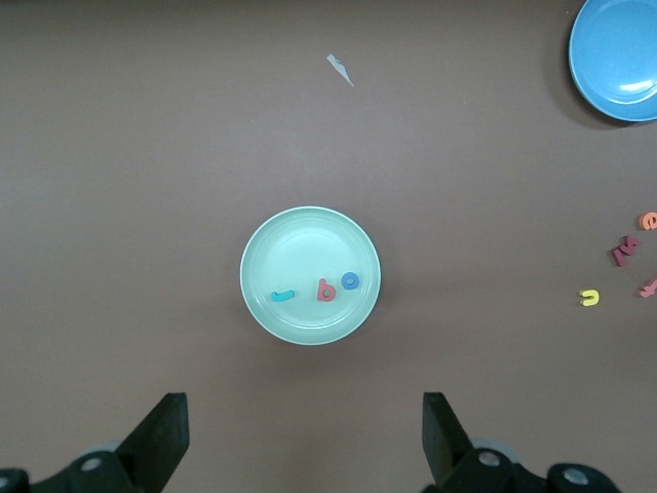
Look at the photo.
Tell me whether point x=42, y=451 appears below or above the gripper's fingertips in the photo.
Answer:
Point x=42, y=451 appears below the gripper's fingertips in the photo.
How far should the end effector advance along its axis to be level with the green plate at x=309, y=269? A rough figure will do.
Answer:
The green plate: 418 millimetres.
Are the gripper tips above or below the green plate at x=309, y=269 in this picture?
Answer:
The gripper tips appear below the green plate at x=309, y=269 in the picture.
